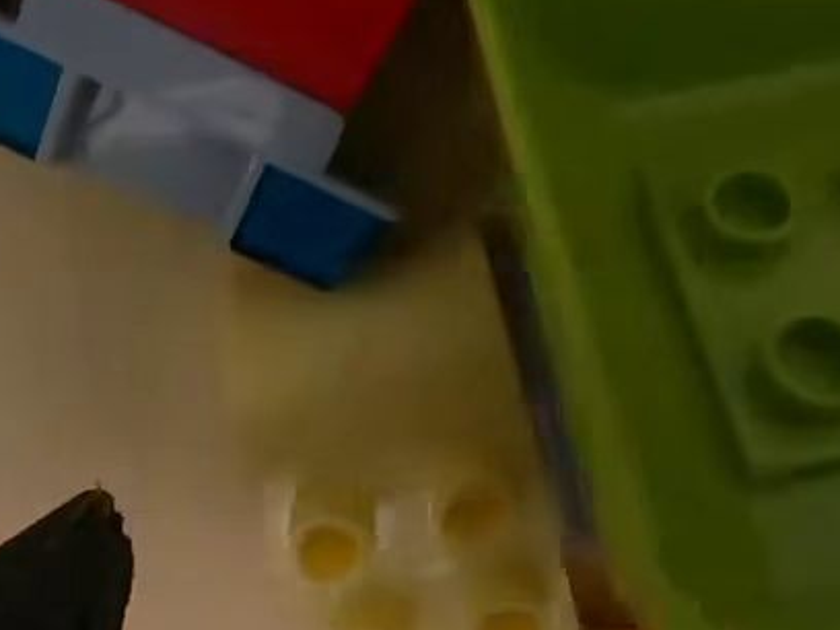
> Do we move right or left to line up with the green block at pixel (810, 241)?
Right, I think.
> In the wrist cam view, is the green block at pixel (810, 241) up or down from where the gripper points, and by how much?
Target offset 38 mm up.
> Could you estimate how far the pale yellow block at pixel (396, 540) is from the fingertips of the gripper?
4 mm away.
